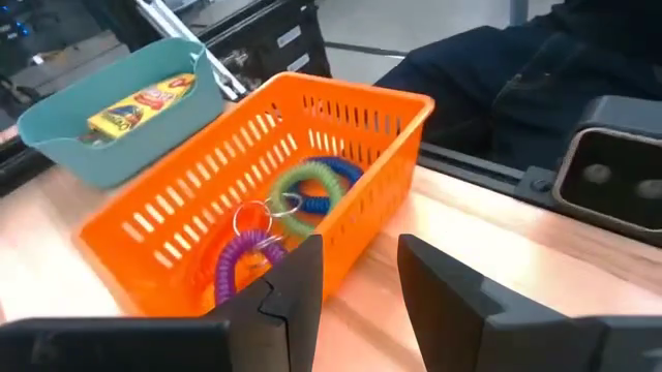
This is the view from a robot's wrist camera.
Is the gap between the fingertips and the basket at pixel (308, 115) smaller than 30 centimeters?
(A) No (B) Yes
(B)
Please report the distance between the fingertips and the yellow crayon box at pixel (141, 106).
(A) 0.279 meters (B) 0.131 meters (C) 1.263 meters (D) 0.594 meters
(A)
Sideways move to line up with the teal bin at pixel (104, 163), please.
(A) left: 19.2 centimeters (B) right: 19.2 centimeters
(A)
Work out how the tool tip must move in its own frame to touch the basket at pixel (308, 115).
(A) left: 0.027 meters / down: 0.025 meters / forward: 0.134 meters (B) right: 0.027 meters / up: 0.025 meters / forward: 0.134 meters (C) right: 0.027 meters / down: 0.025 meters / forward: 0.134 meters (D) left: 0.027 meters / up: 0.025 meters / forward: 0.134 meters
(D)
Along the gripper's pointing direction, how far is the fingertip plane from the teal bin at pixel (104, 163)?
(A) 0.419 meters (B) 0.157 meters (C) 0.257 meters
(B)
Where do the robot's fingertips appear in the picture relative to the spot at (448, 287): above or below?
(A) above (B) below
(A)
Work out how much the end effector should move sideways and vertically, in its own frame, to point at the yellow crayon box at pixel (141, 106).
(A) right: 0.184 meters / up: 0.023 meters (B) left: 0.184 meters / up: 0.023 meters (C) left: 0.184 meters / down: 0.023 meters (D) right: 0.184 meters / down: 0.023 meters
(B)
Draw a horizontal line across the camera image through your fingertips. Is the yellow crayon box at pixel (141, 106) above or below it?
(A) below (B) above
(B)
